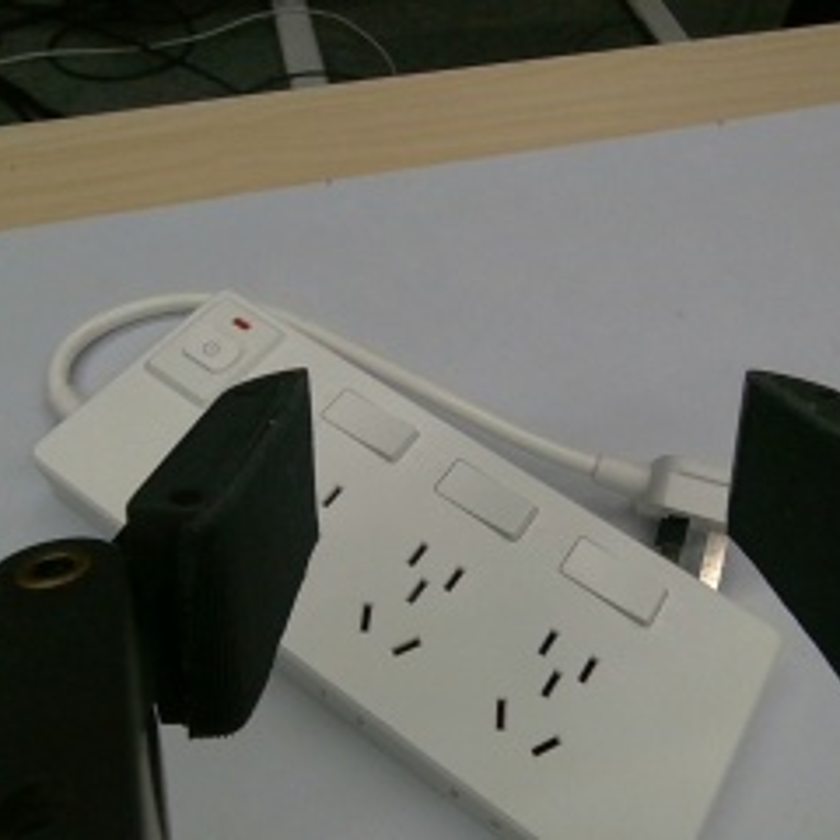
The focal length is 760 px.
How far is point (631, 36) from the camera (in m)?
1.521
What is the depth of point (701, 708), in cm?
20.1
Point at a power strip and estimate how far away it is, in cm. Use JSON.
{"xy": [467, 593], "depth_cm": 21.3}
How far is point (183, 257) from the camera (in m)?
0.304
